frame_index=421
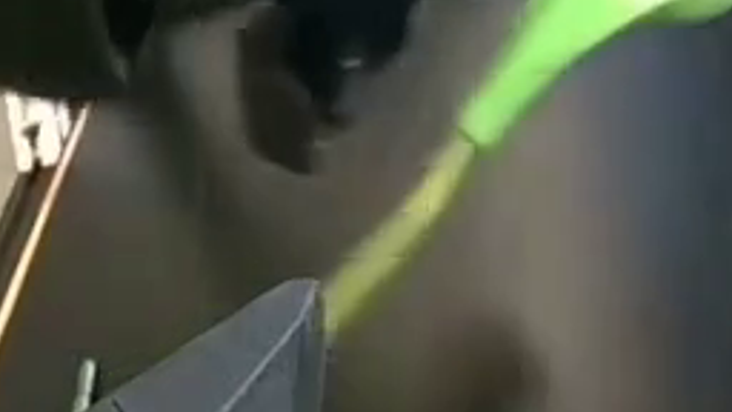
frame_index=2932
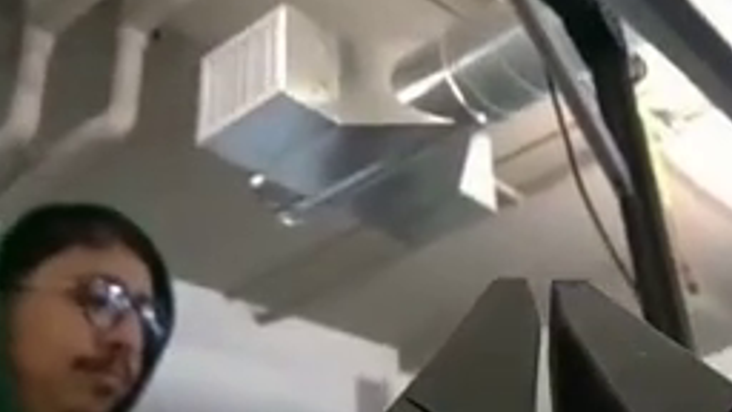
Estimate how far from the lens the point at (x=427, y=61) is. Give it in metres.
approximately 2.551 m

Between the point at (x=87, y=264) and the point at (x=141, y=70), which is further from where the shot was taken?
the point at (x=141, y=70)

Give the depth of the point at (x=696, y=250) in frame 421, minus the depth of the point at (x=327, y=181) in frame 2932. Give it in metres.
-2.454 m

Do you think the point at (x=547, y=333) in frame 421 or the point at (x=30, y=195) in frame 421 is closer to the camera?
the point at (x=547, y=333) in frame 421

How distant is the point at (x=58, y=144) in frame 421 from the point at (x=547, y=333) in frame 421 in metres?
approximately 0.273 m

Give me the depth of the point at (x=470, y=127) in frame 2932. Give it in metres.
approximately 2.611 m

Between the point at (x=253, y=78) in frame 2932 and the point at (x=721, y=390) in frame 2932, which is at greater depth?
the point at (x=253, y=78) in frame 2932

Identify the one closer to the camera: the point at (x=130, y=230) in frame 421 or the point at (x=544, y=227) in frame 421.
the point at (x=544, y=227) in frame 421

